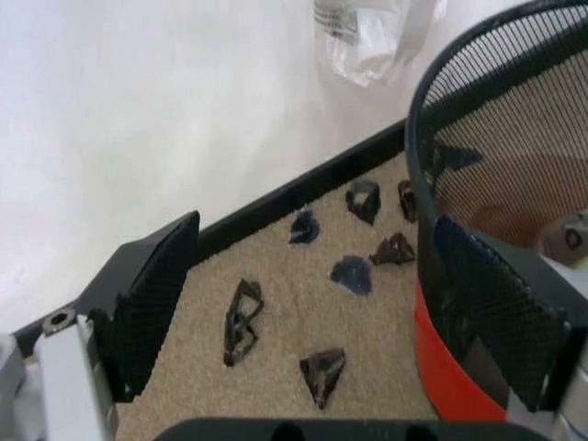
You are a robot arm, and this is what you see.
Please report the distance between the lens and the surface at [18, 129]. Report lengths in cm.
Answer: 34.4 cm
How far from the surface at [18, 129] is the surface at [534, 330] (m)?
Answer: 0.477 m
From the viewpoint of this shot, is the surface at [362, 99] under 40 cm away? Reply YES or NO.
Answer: NO
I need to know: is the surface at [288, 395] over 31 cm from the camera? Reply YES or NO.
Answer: YES
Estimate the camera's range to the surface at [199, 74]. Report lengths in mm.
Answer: 375 mm
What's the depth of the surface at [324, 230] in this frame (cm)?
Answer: 51.1 cm
